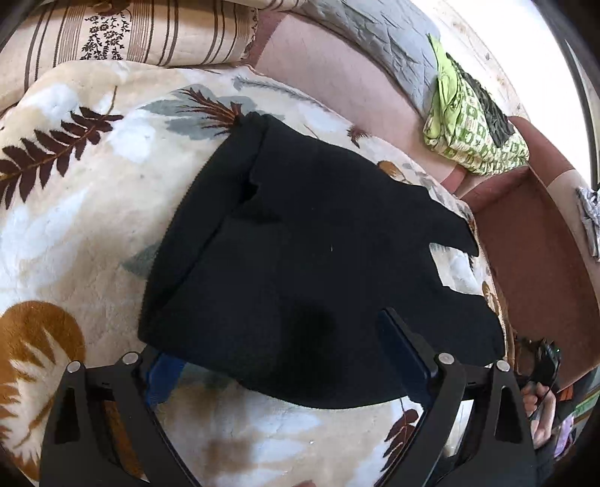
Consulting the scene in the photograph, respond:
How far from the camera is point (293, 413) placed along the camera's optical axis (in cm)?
10.4

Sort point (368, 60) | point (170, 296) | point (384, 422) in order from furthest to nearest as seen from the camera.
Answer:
point (368, 60)
point (384, 422)
point (170, 296)

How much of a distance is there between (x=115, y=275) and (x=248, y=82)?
1.146ft

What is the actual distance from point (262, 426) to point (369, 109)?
0.609 metres

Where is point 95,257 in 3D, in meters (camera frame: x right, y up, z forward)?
(-0.106, -0.007, 0.094)

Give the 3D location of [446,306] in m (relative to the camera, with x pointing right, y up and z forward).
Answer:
(0.184, -0.072, 0.214)

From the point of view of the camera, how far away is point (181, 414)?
78mm

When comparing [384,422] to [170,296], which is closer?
[170,296]

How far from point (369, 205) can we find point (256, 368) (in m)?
0.172

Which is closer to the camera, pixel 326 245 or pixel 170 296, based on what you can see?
pixel 170 296

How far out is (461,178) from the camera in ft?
1.930

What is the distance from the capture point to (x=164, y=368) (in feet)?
0.225

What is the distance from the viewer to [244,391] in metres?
0.100

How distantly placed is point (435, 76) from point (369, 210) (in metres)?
0.520

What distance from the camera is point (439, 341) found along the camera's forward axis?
0.180 metres

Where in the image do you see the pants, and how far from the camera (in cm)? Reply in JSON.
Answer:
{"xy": [300, 262], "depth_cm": 14.9}

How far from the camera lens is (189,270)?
9.3 centimetres

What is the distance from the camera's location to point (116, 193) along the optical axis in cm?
11.6
